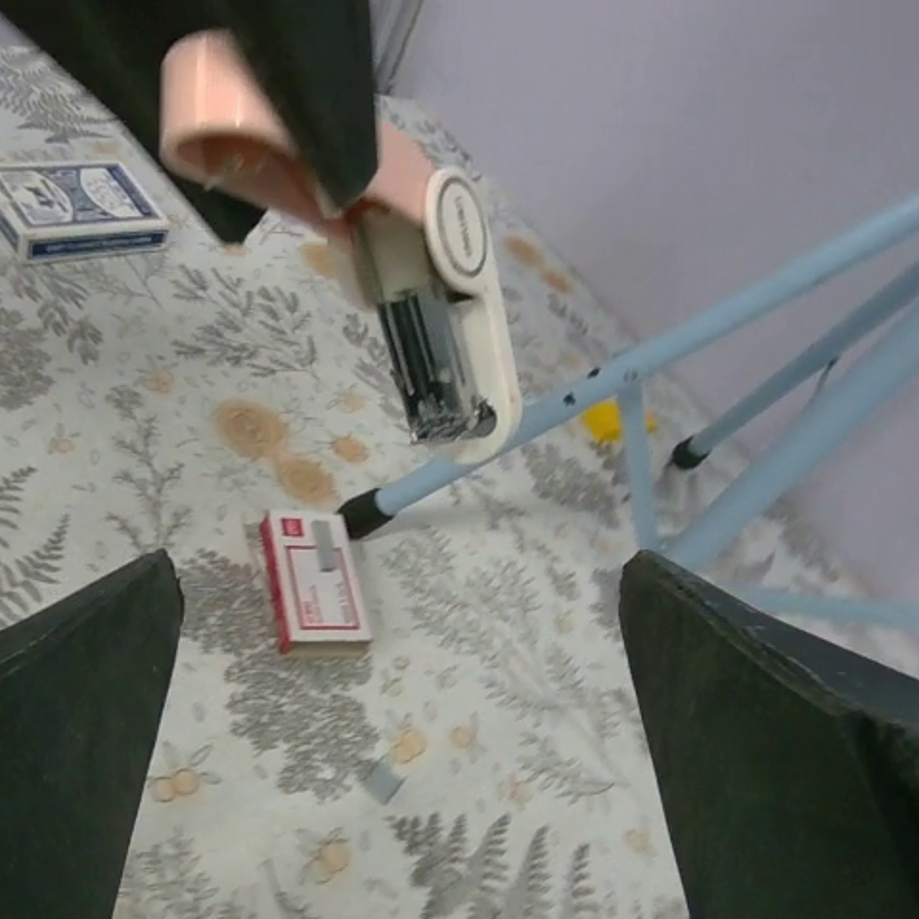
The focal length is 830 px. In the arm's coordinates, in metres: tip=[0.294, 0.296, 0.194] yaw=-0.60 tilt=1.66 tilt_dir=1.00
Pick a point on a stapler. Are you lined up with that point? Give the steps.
Stapler: at (412, 230)
Where the gripper would land if lowered vertically: (189, 904)
Error right in the picture ≈ -0.010 m, ignoring height (the point only appears right of the landing spot because of the viewpoint)
Error up in the picture ≈ 0.060 m
Picture right, in the arm's axes = (cos(yaw), sin(yaw)) = (cos(-0.60), sin(-0.60)) = (0.825, -0.565)
Picture up, in the arm's axes = (-sin(yaw), cos(yaw)) = (0.565, 0.825)
Move = error right · picture right + error up · picture up = -0.010 · (0.825, -0.565) + 0.060 · (0.565, 0.825) = (0.026, 0.055) m
New position = tip + move = (0.294, 0.296) + (0.026, 0.055) = (0.320, 0.351) m
Distance to move = √(0.026² + 0.055²) = 0.061 m
Lined up (within 0.02 m)? 0.061 ≥ 0.02, so no
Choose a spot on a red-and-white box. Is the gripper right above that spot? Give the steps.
Red-and-white box: at (316, 592)
Where the gripper would land if lowered vertically: (189, 904)
Error right in the picture ≈ 0.030 m
Error up in the picture ≈ 0.125 m
Picture right, in the arm's axes = (cos(yaw), sin(yaw)) = (cos(-0.60), sin(-0.60)) = (0.825, -0.565)
Picture up, in the arm's axes = (-sin(yaw), cos(yaw)) = (0.565, 0.825)
Move = error right · picture right + error up · picture up = 0.030 · (0.825, -0.565) + 0.125 · (0.565, 0.825) = (0.095, 0.086) m
New position = tip + move = (0.294, 0.296) + (0.095, 0.086) = (0.389, 0.382) m
Distance to move = √(0.095² + 0.086²) = 0.128 m
Lined up (within 0.02 m)? 0.128 ≥ 0.02, so no
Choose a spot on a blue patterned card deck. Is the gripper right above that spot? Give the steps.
Blue patterned card deck: at (73, 211)
Where the gripper would land if lowered vertically: (189, 904)
Error right in the picture ≈ -0.130 m
Error up in the picture ≈ 0.332 m
Picture right, in the arm's axes = (cos(yaw), sin(yaw)) = (cos(-0.60), sin(-0.60)) = (0.825, -0.565)
Picture up, in the arm's axes = (-sin(yaw), cos(yaw)) = (0.565, 0.825)
Move = error right · picture right + error up · picture up = -0.130 · (0.825, -0.565) + 0.332 · (0.565, 0.825) = (0.080, 0.347) m
New position = tip + move = (0.294, 0.296) + (0.080, 0.347) = (0.374, 0.643) m
Distance to move = √(0.080² + 0.347²) = 0.356 m
Lined up (within 0.02 m)? 0.356 ≥ 0.02, so no
